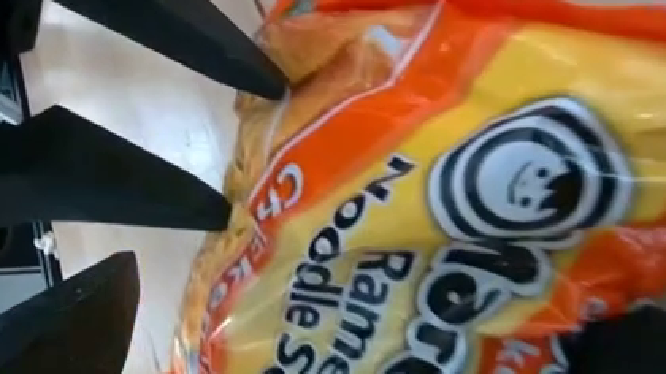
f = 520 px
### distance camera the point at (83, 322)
7.6 centimeters

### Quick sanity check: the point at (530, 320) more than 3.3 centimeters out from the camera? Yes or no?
Yes

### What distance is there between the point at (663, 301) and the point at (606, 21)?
4.3 centimeters

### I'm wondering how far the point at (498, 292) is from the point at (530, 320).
0.6 centimeters

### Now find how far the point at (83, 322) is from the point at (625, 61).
8.8 centimeters

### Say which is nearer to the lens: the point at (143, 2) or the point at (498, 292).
The point at (498, 292)

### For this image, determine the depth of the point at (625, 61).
7.7 centimeters

